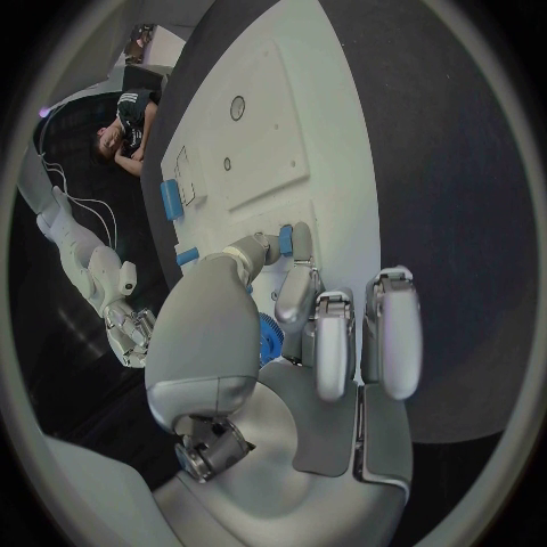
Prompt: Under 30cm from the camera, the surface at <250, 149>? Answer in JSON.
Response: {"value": true}

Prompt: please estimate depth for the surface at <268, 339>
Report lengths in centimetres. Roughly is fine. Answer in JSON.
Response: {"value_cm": 20}

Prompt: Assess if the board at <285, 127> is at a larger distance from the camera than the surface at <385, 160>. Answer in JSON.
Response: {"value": true}

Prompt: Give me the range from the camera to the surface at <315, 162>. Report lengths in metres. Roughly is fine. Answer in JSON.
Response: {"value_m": 0.11}

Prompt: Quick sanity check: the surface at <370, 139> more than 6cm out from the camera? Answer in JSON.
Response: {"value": true}

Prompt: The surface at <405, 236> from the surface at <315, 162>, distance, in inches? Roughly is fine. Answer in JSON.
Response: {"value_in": 3}

